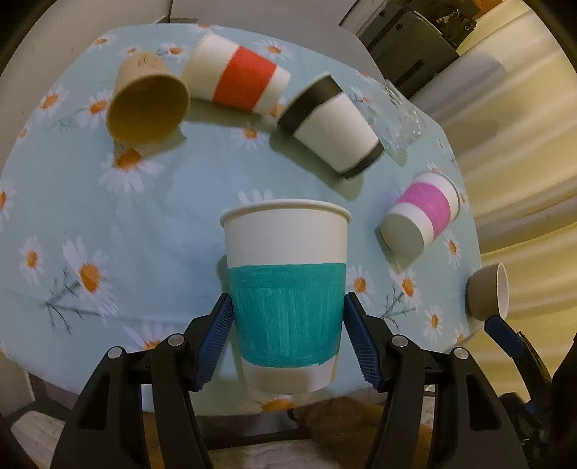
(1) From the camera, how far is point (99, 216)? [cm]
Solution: Close to 12.5 cm.
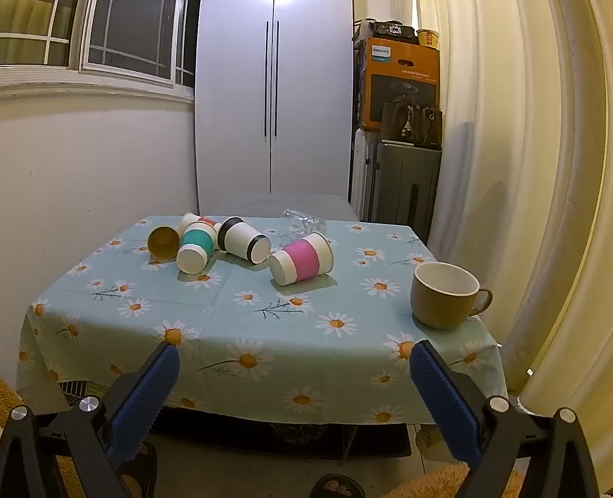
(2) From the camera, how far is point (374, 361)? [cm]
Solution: Close to 33.1 cm.
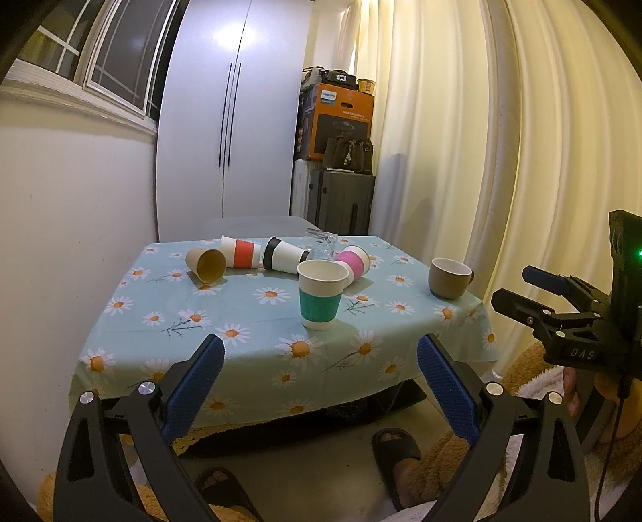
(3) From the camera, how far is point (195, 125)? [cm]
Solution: Close to 132.5 cm.
